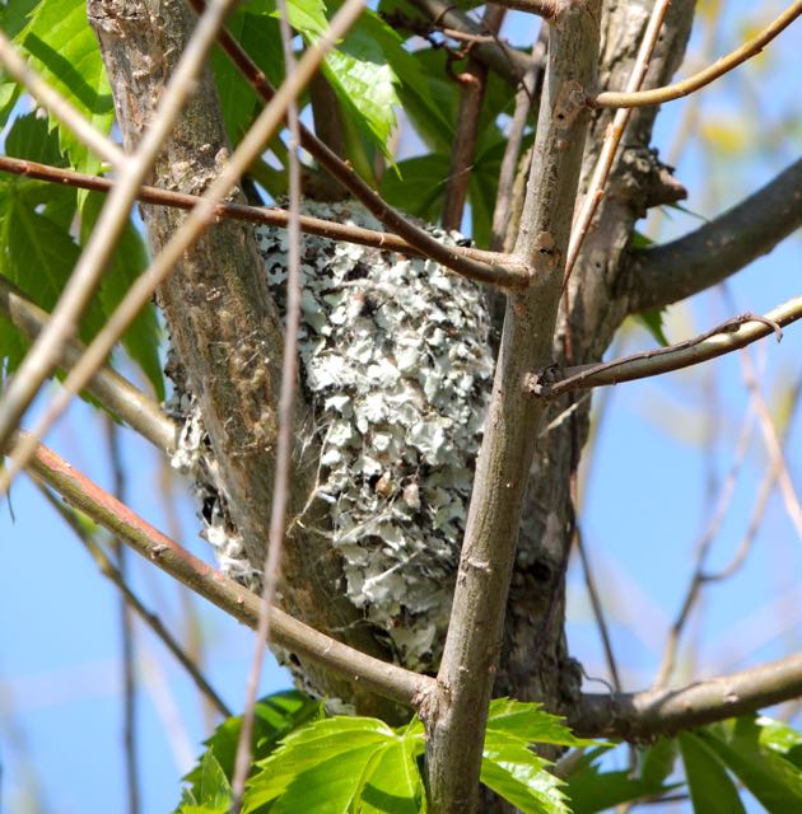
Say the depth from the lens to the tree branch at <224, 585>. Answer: 12.6 inches
